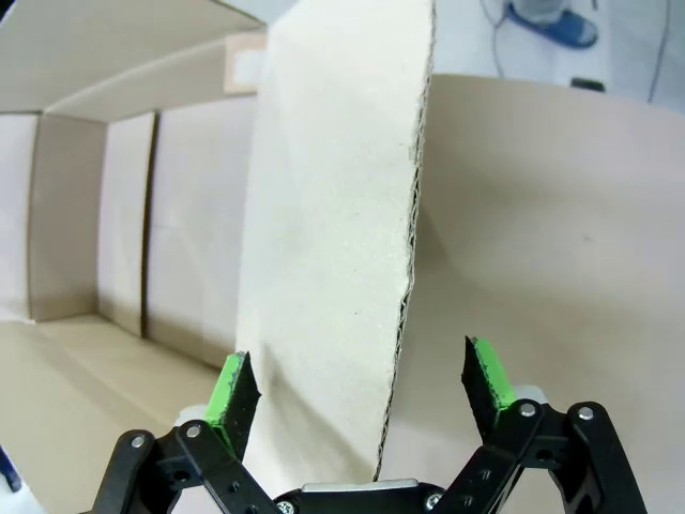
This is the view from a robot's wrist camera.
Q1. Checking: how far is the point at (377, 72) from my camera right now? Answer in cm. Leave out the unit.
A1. 11.9

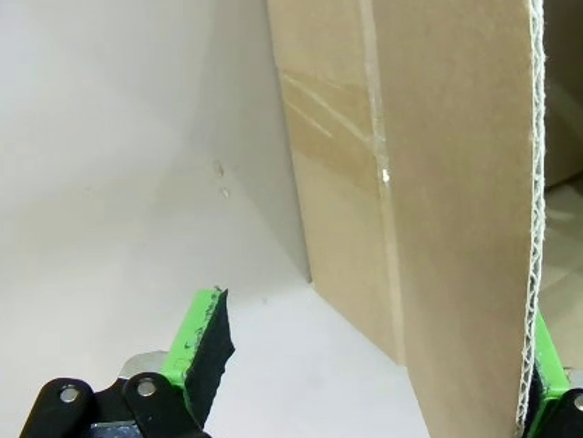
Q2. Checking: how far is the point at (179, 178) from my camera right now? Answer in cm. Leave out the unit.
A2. 27.5

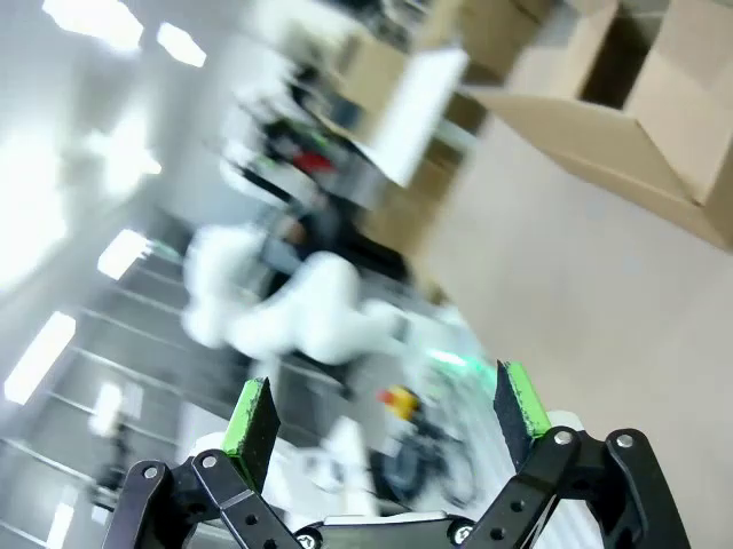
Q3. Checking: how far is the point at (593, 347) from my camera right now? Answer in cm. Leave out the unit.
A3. 48.8

